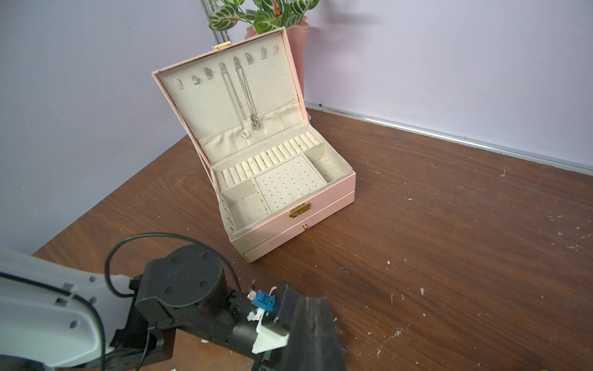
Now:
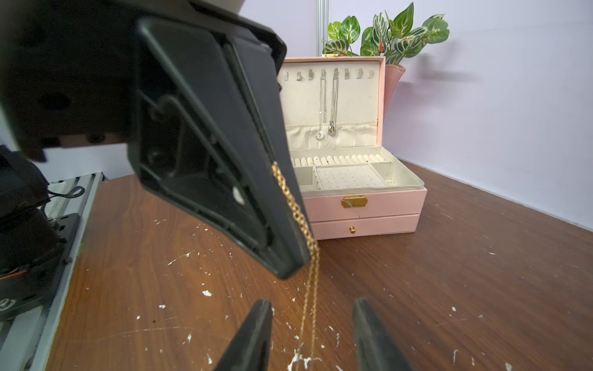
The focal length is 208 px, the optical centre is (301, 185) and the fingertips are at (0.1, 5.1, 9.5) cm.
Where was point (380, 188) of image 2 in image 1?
[318, 188]
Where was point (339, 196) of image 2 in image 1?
[286, 212]
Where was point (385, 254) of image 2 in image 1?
[336, 235]
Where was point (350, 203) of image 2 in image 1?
[296, 213]
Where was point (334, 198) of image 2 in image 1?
[281, 215]
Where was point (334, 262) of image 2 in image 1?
[299, 261]
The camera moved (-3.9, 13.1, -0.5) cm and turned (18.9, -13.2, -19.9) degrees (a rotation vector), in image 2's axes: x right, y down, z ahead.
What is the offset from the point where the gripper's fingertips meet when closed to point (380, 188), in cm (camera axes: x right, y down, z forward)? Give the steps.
In image 1: (318, 188)
Lens distortion: small
Without the rotation = (318, 188) rotated by (-18.9, 13.2, 19.9) degrees = (355, 276)
Shift in y = 276 − 188 = 88 px
Pixels from centre = 276 − 185 = 91 px
Depth = (focal length × move down − pixels from centre × move ahead) ÷ shift = (208 × 13.1 − 91 × (-0.5)) ÷ 88 = (2724.8 − (-45.5)) ÷ 88 = 2770.3 ÷ 88 = 31.5 cm
Right of the camera ≈ 11.9 cm
Down from the camera ≈ 0.3 cm
Offset = (right, down, depth) − fingertips = (11.9, 0.3, 31.5) − (0.1, 5.1, 9.5) = (11.8, -4.8, 22.0) cm
Would the fingertips close on that exact spot? no
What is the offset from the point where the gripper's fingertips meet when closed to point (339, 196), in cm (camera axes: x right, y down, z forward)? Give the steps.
In image 1: (286, 212)
Lens distortion: small
Without the rotation = (286, 212) rotated by (-18.9, 13.2, 19.9) degrees = (312, 288)
Shift in y = 288 − 196 = 92 px
Pixels from centre = 288 − 185 = 103 px
Depth = (focal length × move down − pixels from centre × move ahead) ÷ shift = (208 × 13.1 − 103 × (-0.5)) ÷ 92 = (2724.8 − (-51.5)) ÷ 92 = 2776.3 ÷ 92 = 30.2 cm
Right of the camera = (x − centre x) × depth ÷ focal length = (339 − 301) × 30.2 ÷ 208 = 5.5 cm
Down from the camera = (y − centre y) × depth ÷ focal length = (196 − 185) × 30.2 ÷ 208 = 1.6 cm
Offset = (right, down, depth) − fingertips = (5.5, 1.6, 30.2) − (0.1, 5.1, 9.5) = (5.4, -3.5, 20.7) cm
Would the fingertips close on that exact spot? no
